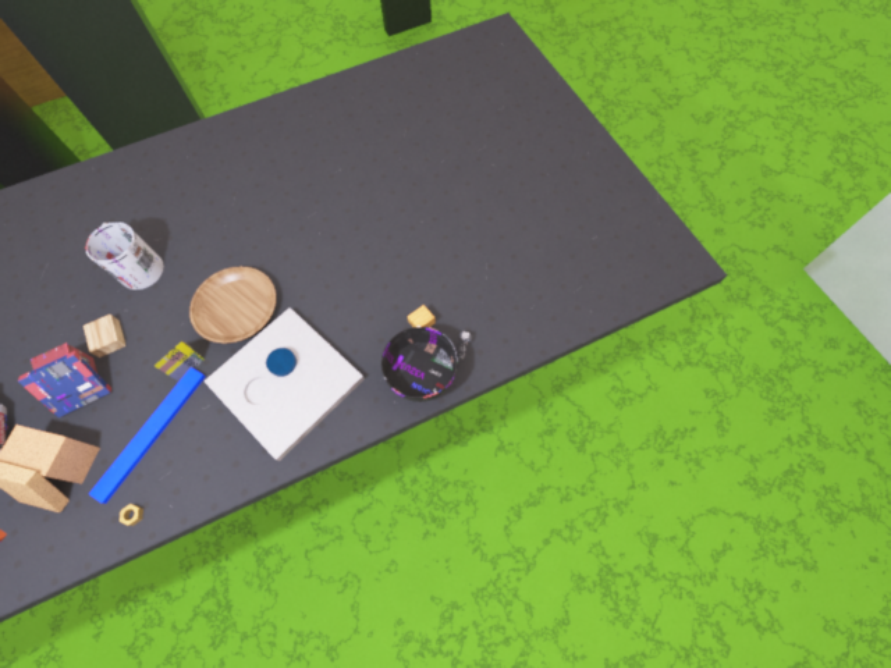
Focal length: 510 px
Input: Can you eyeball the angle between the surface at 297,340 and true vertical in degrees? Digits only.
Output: 90
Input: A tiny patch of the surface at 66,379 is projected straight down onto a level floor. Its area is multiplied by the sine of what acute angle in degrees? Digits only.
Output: 30
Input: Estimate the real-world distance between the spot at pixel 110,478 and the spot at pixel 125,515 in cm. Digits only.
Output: 7
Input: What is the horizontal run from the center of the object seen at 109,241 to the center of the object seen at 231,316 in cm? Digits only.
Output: 21
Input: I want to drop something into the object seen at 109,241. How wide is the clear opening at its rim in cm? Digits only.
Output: 8
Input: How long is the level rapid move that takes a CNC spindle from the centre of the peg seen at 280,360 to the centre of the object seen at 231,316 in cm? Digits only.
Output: 15
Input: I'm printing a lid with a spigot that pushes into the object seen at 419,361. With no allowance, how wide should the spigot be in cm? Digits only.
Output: 12
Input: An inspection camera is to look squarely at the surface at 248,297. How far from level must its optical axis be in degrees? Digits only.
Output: 90
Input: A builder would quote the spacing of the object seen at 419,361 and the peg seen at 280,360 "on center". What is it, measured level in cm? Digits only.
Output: 23
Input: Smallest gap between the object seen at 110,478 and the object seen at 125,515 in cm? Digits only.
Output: 4
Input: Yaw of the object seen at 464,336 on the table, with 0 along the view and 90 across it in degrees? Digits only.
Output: 18
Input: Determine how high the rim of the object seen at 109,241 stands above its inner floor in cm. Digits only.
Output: 9
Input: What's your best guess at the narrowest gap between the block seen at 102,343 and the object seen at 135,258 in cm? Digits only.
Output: 6
